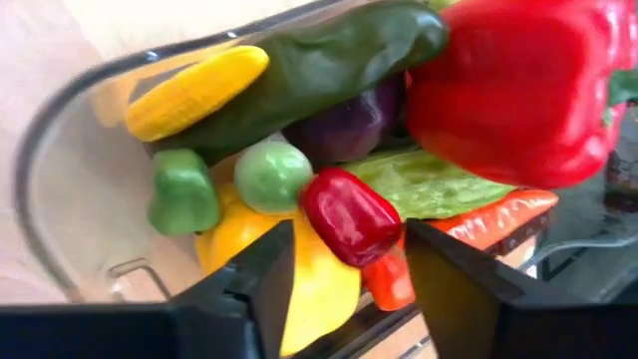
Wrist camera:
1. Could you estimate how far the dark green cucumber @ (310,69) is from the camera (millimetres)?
102 mm.
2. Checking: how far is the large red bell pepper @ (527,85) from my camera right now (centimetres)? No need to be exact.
10 cm.
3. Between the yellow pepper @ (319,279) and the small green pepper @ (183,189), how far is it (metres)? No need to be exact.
0.07 m.
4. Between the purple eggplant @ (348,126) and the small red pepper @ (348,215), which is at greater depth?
The purple eggplant.
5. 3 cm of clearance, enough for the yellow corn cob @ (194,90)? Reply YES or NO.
YES.
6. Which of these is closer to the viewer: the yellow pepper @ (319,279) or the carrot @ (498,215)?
The yellow pepper.
